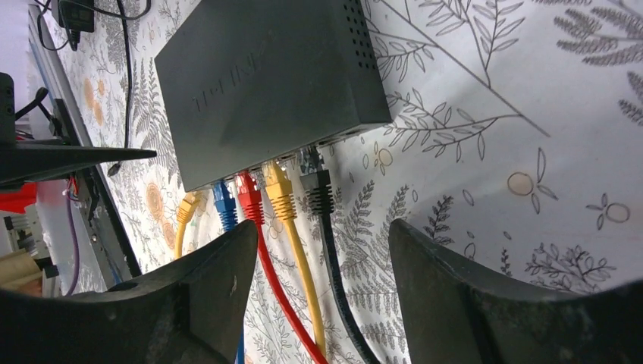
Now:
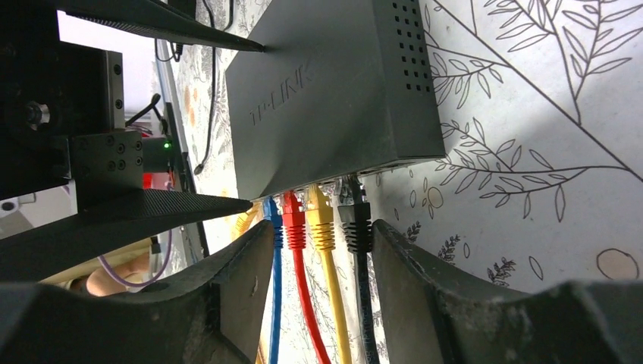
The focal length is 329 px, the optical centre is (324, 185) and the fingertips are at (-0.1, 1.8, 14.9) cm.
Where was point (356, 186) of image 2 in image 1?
[315, 156]
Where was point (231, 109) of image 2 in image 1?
[166, 97]
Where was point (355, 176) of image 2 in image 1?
[315, 147]
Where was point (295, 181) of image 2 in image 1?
[255, 158]
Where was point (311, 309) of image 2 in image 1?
[277, 281]
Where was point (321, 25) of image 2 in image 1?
[276, 11]
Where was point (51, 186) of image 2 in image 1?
out of view
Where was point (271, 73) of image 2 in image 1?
[217, 58]
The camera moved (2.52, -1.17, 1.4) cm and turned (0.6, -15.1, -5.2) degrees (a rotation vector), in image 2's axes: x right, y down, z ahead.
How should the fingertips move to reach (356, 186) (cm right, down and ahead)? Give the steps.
Same point in image 1: (315, 156)
Lens distortion: small
With the camera's turn undone = (315, 156) rotated by (-0.6, 15.1, 5.2) degrees = (406, 162)
Shift in x = 406 - 356 = 50 px
Pixels from centre = 406 - 324 = 82 px
Depth = (focal length × move right - pixels from centre × move ahead) / shift = (329 × 2.52 - 82 × 1.4) / 50 = (829.08 - 114.8) / 50 = 714.28 / 50 = 14.3 cm
Right of the camera = (x - centre x) × depth / focal length = (356 - 324) × 14.3 / 329 = 1.4 cm
Down from the camera = (y - centre y) × depth / focal length = (186 - 185) × 14.3 / 329 = 0.0 cm
From the fingertips = (right, down, depth) - fingertips = (1.4, 0.0, 14.3) - (-0.1, 1.8, 14.9) = (1.5, -1.8, -0.6) cm
Would the fingertips close on that exact spot? maybe
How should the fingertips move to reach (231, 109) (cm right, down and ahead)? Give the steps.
Same point in image 1: (166, 97)
Lens distortion: small
With the camera's turn undone = (166, 97) rotated by (-0.6, 15.1, 5.2) degrees = (270, 99)
Shift in x = 270 - 231 = 39 px
Pixels from centre = 270 - 324 = -54 px
Depth = (focal length × move right - pixels from centre × move ahead) / shift = (329 × 2.52 - (-54) × 1.4) / 39 = (829.08 - (-75.6)) / 39 = 904.68 / 39 = 23.2 cm
Right of the camera = (x - centre x) × depth / focal length = (231 - 324) × 23.2 / 329 = -6.6 cm
Down from the camera = (y - centre y) × depth / focal length = (109 - 185) × 23.2 / 329 = -5.4 cm
From the fingertips = (right, down, depth) - fingertips = (-6.6, -5.4, 23.2) - (-0.1, 1.8, 14.9) = (-6.5, -7.2, 8.3) cm
Would the fingertips close on that exact spot? no
